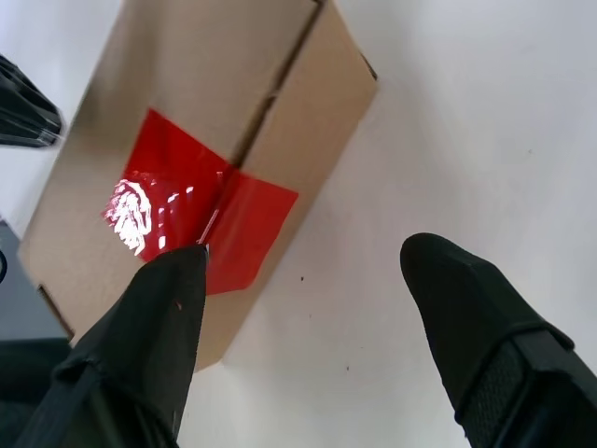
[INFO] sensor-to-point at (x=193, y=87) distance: 0.12 m
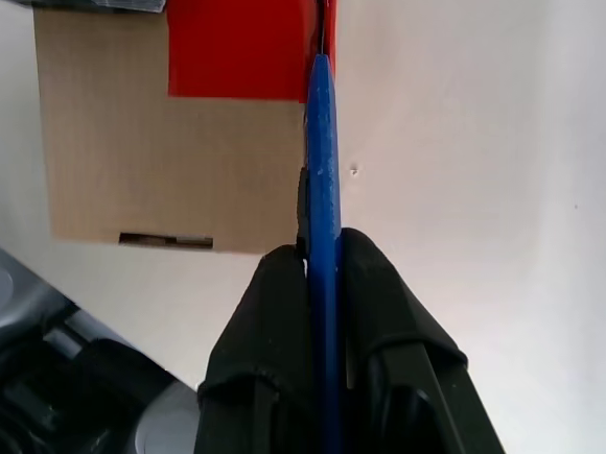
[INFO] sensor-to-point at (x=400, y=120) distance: 0.18 m
